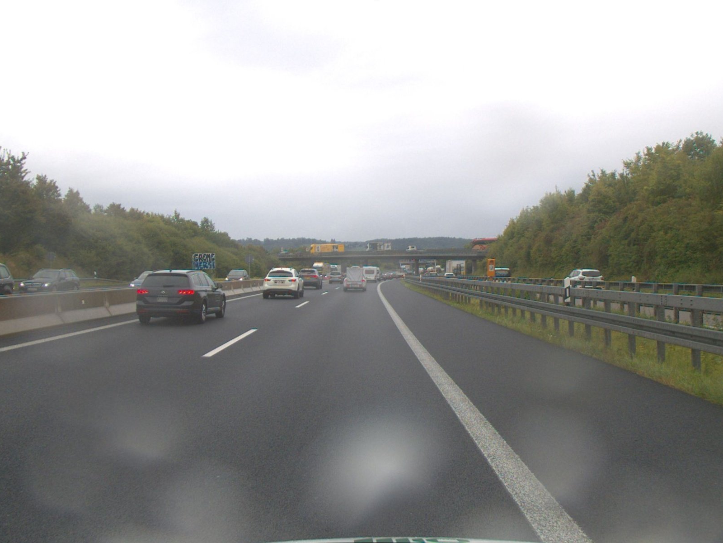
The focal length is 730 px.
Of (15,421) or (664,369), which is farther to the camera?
(664,369)

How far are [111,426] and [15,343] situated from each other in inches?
351

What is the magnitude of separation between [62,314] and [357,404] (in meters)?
12.9

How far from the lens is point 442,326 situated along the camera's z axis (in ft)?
68.5

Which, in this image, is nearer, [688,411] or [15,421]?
[15,421]

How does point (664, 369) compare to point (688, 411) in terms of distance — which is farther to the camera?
point (664, 369)

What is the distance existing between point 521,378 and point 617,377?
143 cm

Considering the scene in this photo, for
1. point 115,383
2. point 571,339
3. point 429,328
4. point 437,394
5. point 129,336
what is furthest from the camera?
point 429,328

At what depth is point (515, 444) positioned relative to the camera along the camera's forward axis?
6.54 m

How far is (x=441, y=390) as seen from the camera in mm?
9569

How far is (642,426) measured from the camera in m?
7.38

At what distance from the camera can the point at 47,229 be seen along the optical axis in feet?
253

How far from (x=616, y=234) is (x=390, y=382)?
56.6 metres

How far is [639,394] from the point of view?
30.4 ft

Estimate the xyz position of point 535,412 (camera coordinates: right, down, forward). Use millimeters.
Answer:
(1924, 1479, 8026)

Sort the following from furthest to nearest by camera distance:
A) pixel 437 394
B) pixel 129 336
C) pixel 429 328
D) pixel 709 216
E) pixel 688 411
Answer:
pixel 709 216, pixel 429 328, pixel 129 336, pixel 437 394, pixel 688 411

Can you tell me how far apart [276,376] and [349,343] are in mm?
5059

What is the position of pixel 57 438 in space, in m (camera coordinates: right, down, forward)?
(-2.72, 1.43, 6.59)

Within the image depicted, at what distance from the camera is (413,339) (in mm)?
16634

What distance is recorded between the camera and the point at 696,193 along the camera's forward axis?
52.8m

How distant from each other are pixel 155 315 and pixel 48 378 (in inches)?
368

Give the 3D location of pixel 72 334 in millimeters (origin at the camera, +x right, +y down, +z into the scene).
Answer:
(-6686, 1395, 17018)

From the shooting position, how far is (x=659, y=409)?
8.33 m
